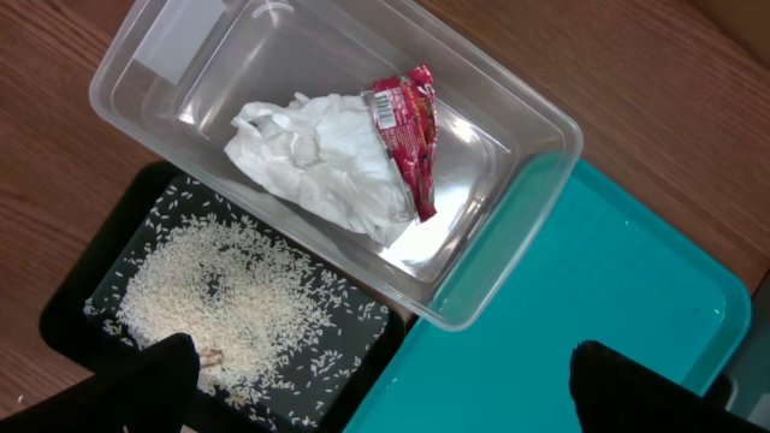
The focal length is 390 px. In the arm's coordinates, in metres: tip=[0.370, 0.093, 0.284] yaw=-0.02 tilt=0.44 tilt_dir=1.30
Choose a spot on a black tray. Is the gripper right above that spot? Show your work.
Black tray: at (72, 319)
Where the gripper would land: (351, 242)
Gap right in the image ≈ -0.256 m
Gap up in the image ≈ -0.073 m
Image right, in the arm's axes = (cos(yaw), sin(yaw)) = (cos(-0.02), sin(-0.02)) = (1.000, -0.020)
Image up, in the arm's axes = (-sin(yaw), cos(yaw)) = (0.020, 1.000)
Move = gap right × image right + gap up × image up = -0.256 × (1.000, -0.020) + (-0.073) × (0.020, 1.000) = (-0.257, -0.068) m
Target = tip + move = (0.370, 0.093) + (-0.257, -0.068) = (0.113, 0.025) m
Distance to move = √((-0.257)² + (-0.068)²) = 0.266 m
Lined up (within 0.02 m)? 0.266 ≥ 0.02, so no
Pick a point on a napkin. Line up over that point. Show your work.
Napkin: at (320, 162)
Where the gripper would land: (351, 242)
Gap right in the image ≈ -0.028 m
Gap up in the image ≈ 0.072 m
Image right, in the arm's axes = (cos(yaw), sin(yaw)) = (cos(-0.02), sin(-0.02)) = (1.000, -0.020)
Image up, in the arm's axes = (-sin(yaw), cos(yaw)) = (0.020, 1.000)
Move = gap right × image right + gap up × image up = -0.028 × (1.000, -0.020) + 0.072 × (0.020, 1.000) = (-0.027, 0.073) m
Target = tip + move = (0.370, 0.093) + (-0.027, 0.073) = (0.343, 0.166) m
Distance to move = √((-0.027)² + 0.073²) = 0.078 m
Lined up before the move (within 0.02 m)? 0.078 ≥ 0.02, so no
